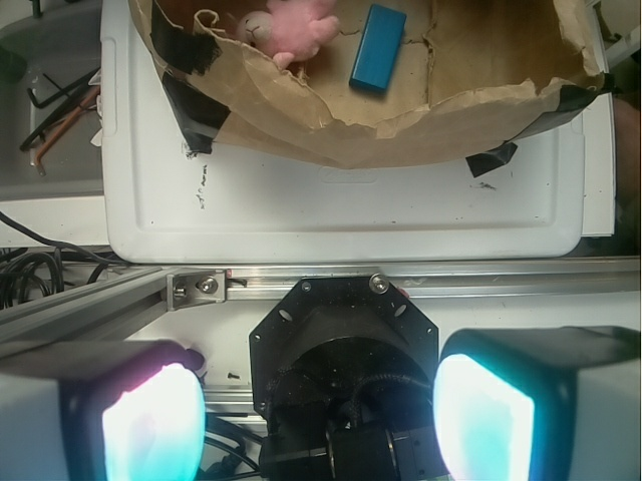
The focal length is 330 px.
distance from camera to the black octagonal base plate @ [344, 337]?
Approx. 19.6 centimeters
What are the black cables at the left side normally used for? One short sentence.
They normally carry power or data between devices.
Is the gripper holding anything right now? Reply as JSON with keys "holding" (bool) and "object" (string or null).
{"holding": false, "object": null}
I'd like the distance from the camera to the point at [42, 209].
Approx. 28.7 centimeters
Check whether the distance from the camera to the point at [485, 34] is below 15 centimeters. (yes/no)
No
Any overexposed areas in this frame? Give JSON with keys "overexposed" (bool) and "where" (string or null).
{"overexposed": true, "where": "the glowing inner faces of the two gripper fingers"}
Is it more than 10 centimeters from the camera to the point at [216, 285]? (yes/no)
Yes
